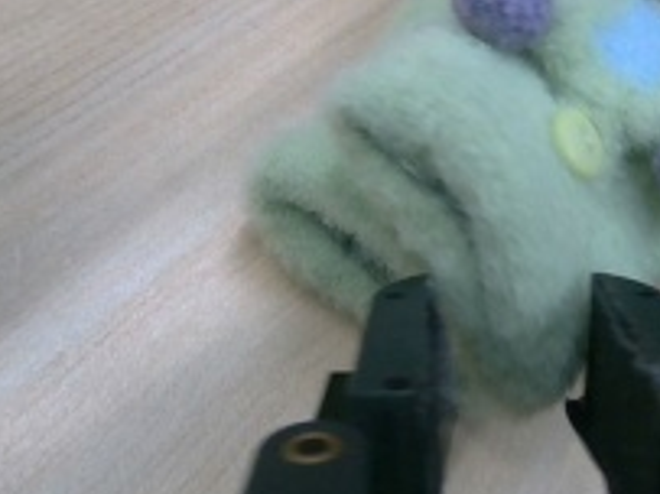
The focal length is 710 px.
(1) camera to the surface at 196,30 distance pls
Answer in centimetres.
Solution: 15.1 centimetres
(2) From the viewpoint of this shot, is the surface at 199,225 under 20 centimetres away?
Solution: yes
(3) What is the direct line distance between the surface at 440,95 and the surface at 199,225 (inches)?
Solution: 2.0 inches
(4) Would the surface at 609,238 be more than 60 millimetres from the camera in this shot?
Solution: yes
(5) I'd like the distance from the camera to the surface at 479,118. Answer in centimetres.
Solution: 10.0 centimetres
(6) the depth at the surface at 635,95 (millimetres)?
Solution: 109 millimetres
